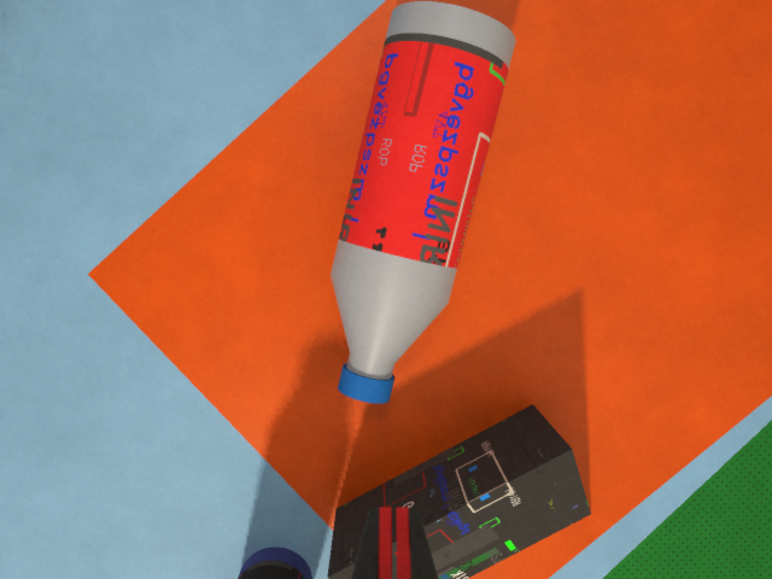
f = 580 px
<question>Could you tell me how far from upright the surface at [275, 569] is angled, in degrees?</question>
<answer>About 0 deg</answer>
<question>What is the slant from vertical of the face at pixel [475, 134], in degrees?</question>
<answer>About 48 deg</answer>
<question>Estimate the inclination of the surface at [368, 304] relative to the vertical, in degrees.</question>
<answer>About 57 deg</answer>
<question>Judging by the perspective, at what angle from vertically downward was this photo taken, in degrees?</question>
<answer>About 7 deg</answer>
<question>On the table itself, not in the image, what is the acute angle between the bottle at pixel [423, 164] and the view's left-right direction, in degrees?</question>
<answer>About 76 deg</answer>
